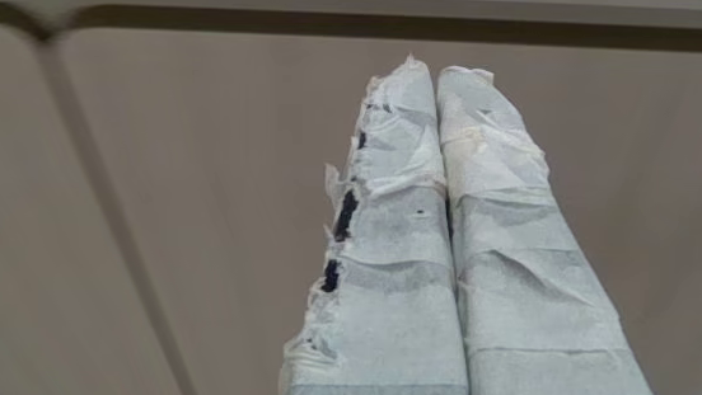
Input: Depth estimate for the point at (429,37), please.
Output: 0.352 m
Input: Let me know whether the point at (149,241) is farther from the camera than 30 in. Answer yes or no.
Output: No
